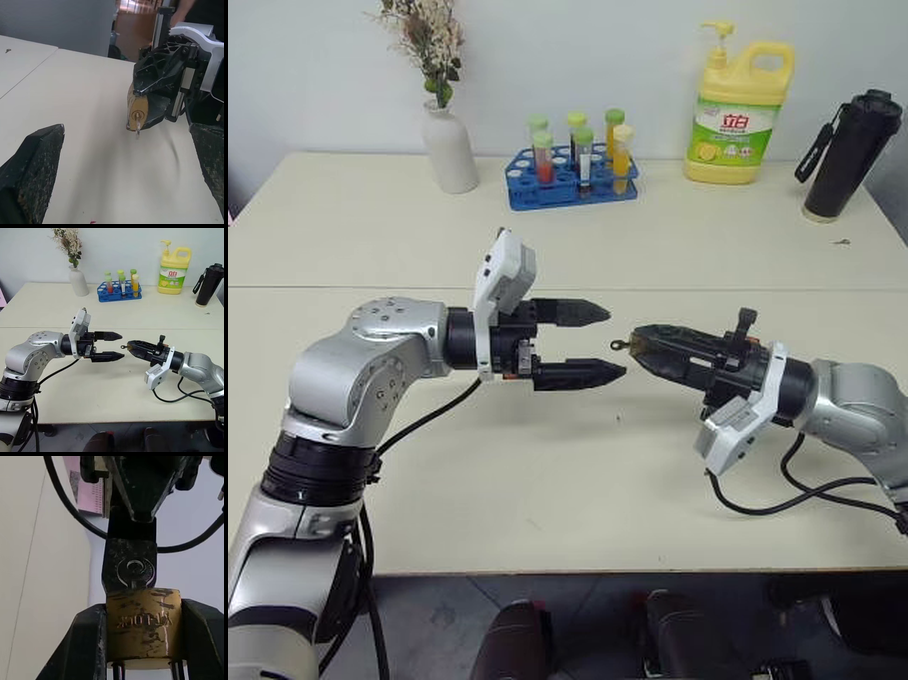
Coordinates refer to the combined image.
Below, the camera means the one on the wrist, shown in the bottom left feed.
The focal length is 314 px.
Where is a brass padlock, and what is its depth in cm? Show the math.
Location: (143, 625)
Edge pixels: (143, 589), (145, 659)
Size in the image = √((145 − 143)² + (659 − 589)²) = 70 px
Real size ≈ 2.1 cm
Depth = focal length × real size ÷ size in the image = 314 × 2.1 ÷ 70 = 9.4 cm
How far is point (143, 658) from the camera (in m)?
0.088
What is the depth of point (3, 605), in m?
0.365
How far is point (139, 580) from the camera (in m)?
0.112
